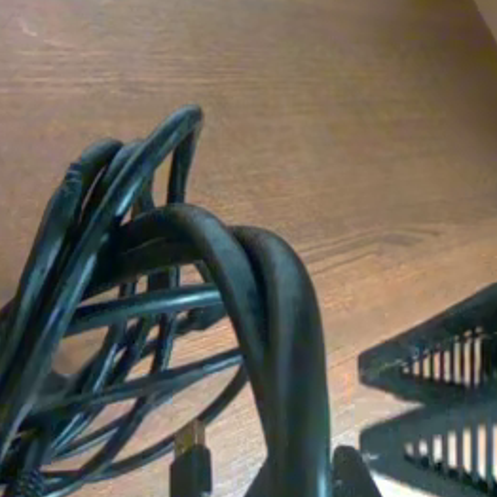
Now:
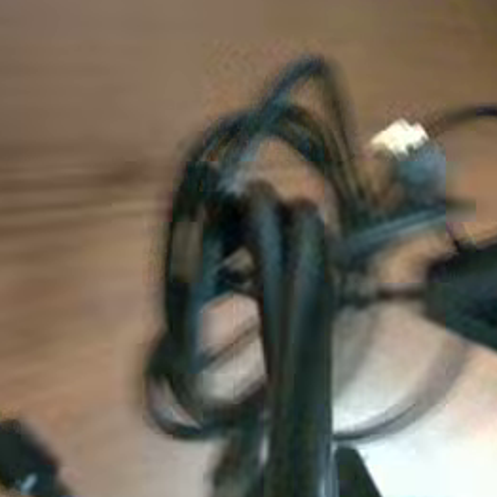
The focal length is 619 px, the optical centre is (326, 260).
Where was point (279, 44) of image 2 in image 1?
[243, 153]
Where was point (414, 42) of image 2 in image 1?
[373, 134]
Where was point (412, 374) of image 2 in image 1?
hidden
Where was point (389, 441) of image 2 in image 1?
out of view
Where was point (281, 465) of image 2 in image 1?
on the gripper
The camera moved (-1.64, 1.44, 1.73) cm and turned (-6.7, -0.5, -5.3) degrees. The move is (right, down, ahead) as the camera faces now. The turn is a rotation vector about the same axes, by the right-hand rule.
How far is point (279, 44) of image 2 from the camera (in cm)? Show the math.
In image 1: (243, 153)
Lens distortion: small
Without the rotation = (243, 153) rotated by (6.7, 0.5, 5.3) degrees = (260, 70)
Parallax in y = 70 − 44 = 26 px
Pixels from centre = 70 − 260 = -190 px
Depth = (focal length × move down − pixels from centre × move ahead) / parallax = (619 × 1.44 − (-190) × 1.73) / 26 = (891.36 − (-328.7)) / 26 = 1220.06 / 26 = 46.9 cm
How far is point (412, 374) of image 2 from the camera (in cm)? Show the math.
In image 1: hidden, so can't triangulate
Depth ≈ 46.5 cm
